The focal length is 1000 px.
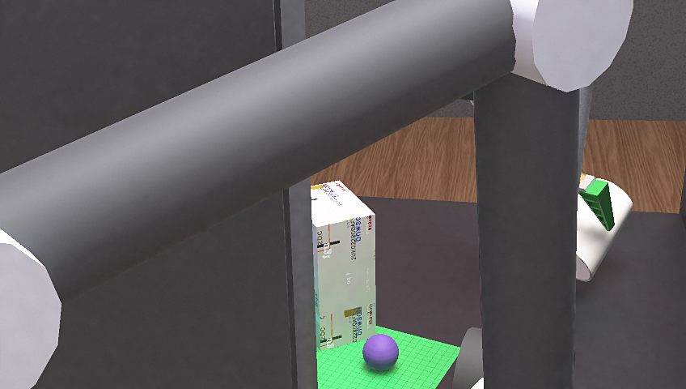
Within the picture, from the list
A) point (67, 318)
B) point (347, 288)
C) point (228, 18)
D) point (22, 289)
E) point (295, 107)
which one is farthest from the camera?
point (347, 288)

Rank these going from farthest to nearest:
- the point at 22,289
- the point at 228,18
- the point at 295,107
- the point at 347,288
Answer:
the point at 347,288, the point at 228,18, the point at 295,107, the point at 22,289

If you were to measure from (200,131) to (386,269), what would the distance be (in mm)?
889

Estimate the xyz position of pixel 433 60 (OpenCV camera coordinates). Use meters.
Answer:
(0.043, -0.064, 0.482)

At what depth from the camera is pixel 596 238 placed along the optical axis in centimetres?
119.2

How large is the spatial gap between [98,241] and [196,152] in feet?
0.182

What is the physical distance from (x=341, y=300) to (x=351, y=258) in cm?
5.2

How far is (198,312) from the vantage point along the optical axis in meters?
0.633

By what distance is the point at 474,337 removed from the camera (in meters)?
0.873

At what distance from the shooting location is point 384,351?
1.074 meters

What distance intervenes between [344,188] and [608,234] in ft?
1.074

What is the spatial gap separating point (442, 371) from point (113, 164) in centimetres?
74.4

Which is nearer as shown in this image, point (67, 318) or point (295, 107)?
point (295, 107)

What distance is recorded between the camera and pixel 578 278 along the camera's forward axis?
48.66 inches

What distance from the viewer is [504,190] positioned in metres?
0.580

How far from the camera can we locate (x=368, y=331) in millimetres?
1148

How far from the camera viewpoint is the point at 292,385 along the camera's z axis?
2.182 feet

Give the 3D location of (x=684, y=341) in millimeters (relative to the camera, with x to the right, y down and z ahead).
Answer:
(388, 167, 1137)

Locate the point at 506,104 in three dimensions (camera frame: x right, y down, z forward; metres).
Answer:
(0.090, -0.050, 0.552)

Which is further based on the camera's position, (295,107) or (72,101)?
(72,101)

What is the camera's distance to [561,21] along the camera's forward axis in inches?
20.06

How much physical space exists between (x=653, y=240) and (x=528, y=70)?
903 mm
